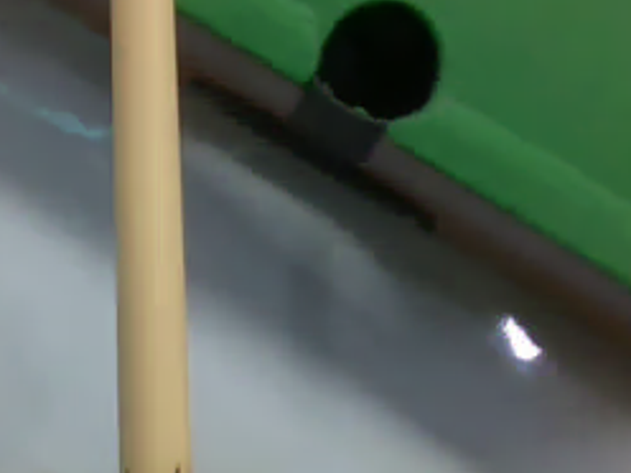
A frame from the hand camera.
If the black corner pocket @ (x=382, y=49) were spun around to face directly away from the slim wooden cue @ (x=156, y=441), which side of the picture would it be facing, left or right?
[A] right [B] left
A
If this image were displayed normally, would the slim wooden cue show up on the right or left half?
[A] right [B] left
B
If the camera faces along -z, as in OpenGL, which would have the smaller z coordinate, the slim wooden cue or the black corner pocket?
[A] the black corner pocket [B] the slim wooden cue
A
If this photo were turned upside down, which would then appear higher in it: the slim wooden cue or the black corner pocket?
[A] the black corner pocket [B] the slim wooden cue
B
